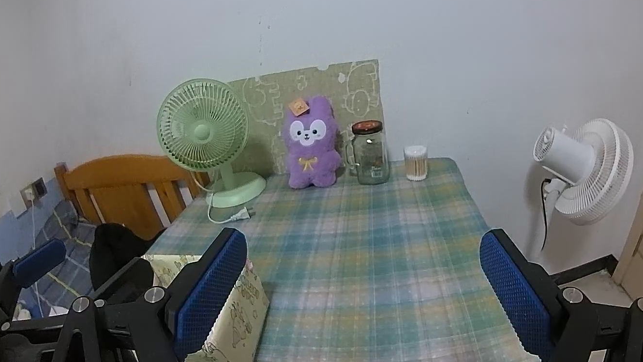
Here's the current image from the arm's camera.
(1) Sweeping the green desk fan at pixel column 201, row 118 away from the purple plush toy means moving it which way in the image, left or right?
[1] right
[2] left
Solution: 2
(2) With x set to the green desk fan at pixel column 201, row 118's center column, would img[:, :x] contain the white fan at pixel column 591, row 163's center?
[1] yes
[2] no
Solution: 2
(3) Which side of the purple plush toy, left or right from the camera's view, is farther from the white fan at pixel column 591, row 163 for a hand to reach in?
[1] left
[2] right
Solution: 1
